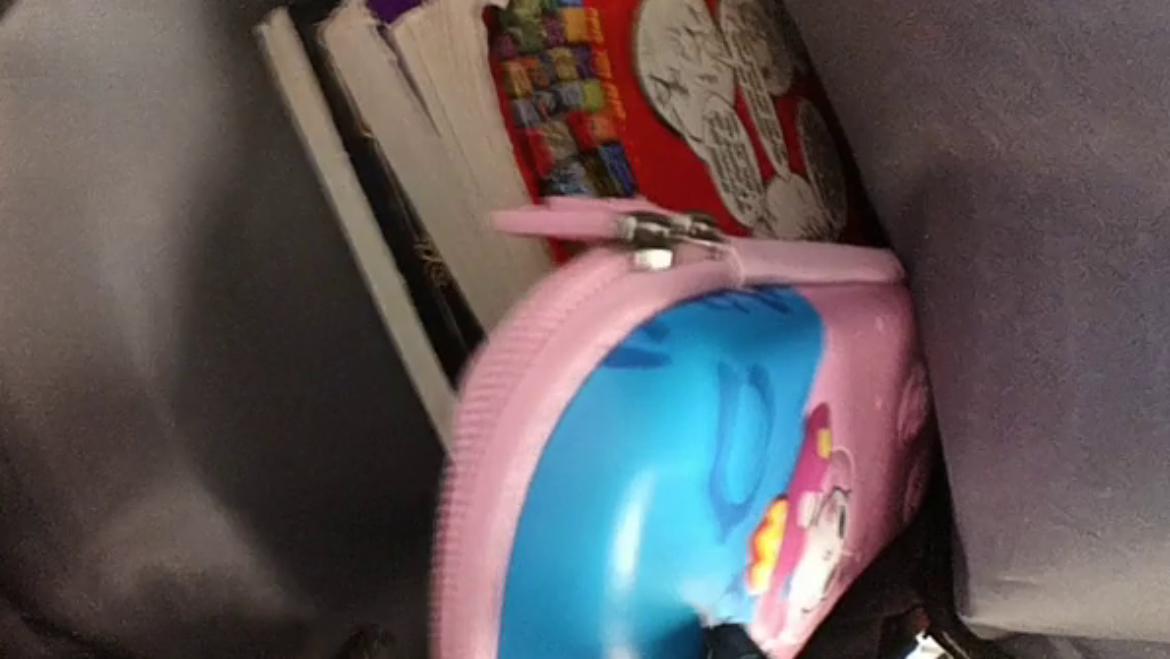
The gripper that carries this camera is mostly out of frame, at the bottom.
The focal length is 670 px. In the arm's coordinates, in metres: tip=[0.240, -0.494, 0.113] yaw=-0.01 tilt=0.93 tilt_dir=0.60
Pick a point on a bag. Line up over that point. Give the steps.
Bag: at (691, 447)
Spot straight below the gripper: (561, 651)
Offset right in the image ~ 0.004 m
Offset up in the image ~ 0.034 m
Image right, in the arm's axes = (cos(yaw), sin(yaw)) = (cos(-0.01), sin(-0.01)) = (1.000, -0.010)
Image up, in the arm's axes = (-sin(yaw), cos(yaw)) = (0.010, 1.000)
Move = offset right * image right + offset up * image up = 0.004 * (1.000, -0.010) + 0.034 * (0.010, 1.000) = (0.004, 0.034) m
New position = tip + move = (0.240, -0.494) + (0.004, 0.034) = (0.244, -0.460) m
Distance to move = sqrt(0.004**2 + 0.034**2) = 0.034 m
Lined up to begin with (within 0.02 m)? 0.034 >= 0.02, so no
